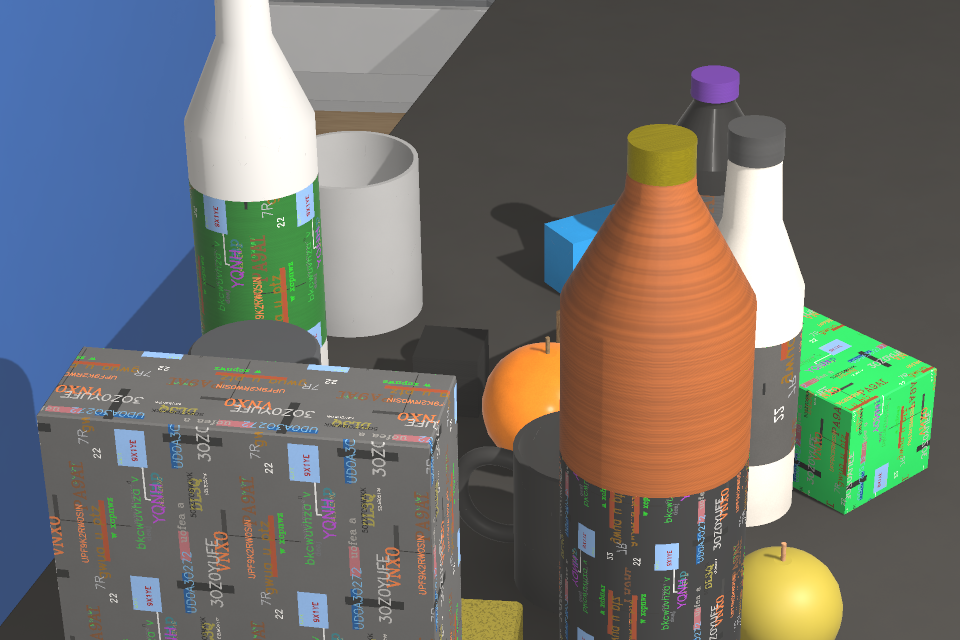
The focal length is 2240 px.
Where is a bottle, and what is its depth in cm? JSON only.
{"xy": [655, 412], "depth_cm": 97.9}
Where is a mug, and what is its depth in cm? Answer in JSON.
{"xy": [369, 232], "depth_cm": 141.8}
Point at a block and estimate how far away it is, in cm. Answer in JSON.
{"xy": [457, 360], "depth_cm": 134.4}
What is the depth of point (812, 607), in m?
1.110
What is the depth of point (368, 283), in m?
1.435
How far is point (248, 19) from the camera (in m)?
1.257
